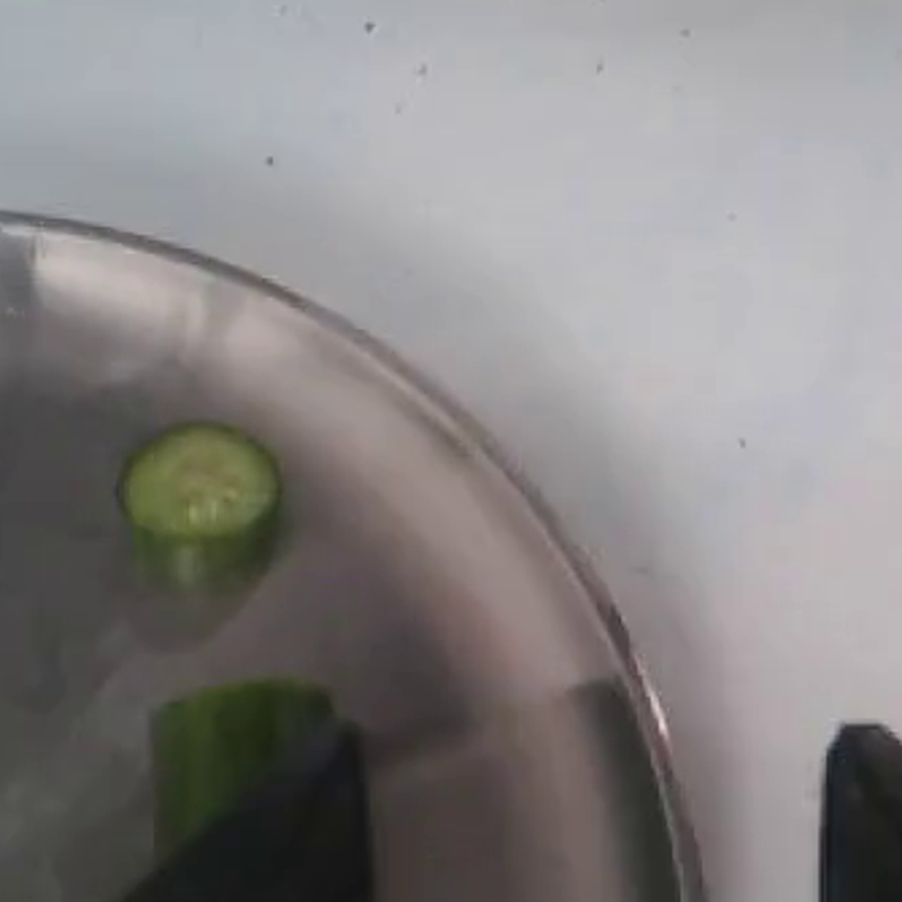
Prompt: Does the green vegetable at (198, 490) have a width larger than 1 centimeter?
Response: Yep

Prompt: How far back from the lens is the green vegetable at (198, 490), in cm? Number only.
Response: 23.0

